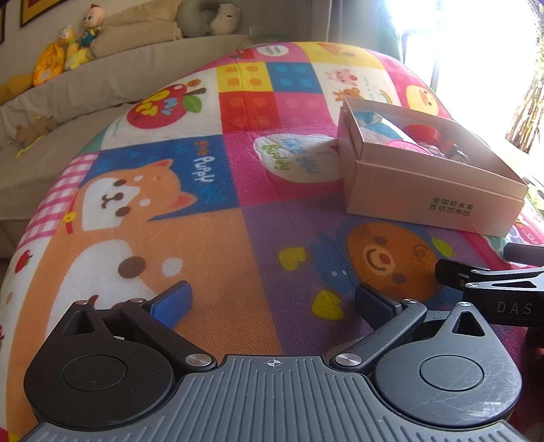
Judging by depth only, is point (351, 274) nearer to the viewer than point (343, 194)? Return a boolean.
true
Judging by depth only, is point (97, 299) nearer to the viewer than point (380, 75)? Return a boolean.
true
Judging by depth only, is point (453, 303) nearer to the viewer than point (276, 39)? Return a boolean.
true
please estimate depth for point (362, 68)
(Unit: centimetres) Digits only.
48.1
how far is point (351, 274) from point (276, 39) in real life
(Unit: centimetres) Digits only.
108.6
